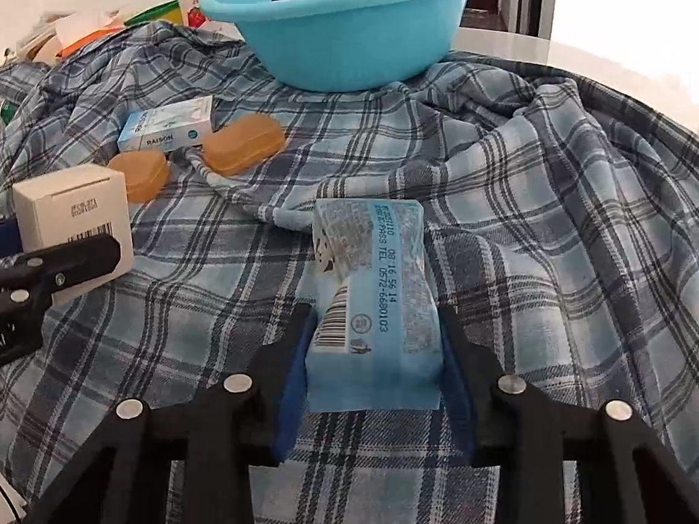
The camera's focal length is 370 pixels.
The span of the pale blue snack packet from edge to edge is 3.7 cm.
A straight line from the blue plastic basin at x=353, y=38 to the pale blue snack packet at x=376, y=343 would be 25.1 cm long.
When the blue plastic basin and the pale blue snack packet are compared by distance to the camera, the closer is the pale blue snack packet.
